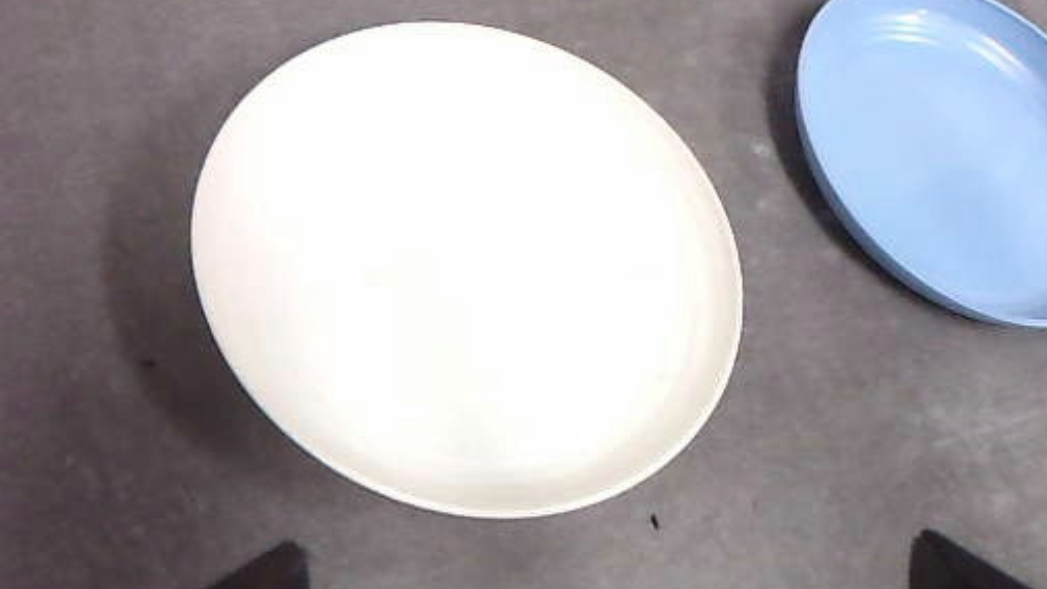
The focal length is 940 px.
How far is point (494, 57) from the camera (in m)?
0.390
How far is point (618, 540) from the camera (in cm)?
34.5
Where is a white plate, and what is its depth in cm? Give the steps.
Position in the image: (467, 270)
Opposite edges: (193, 270), (739, 270)
Size in pixels = 739 - 193 = 546 px
Physical size ~ 20.2 cm
Distance = focal length * physical size / size in pixels = 940 * 20.2 / 546 = 34.8 cm
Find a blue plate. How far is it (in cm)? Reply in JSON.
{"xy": [971, 148], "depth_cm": 48.9}
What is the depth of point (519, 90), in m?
0.396
